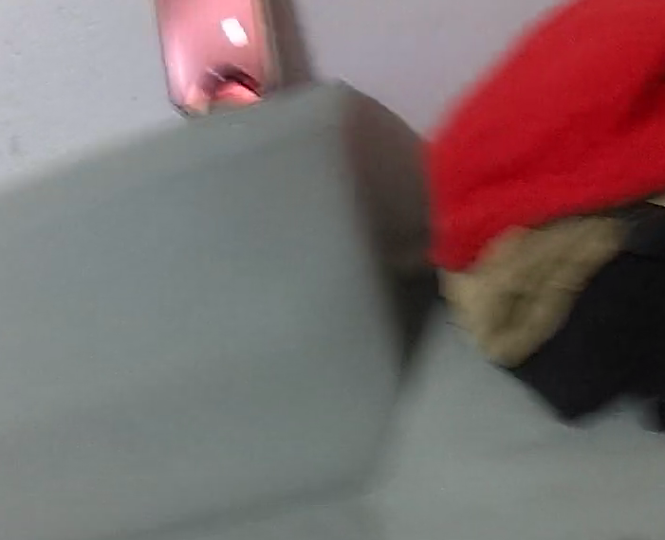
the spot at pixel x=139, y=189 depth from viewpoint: 0.480 metres
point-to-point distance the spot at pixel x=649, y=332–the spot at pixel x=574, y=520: 0.096 metres
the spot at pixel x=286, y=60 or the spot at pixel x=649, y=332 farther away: the spot at pixel x=286, y=60
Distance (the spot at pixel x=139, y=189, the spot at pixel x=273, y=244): 0.106 metres
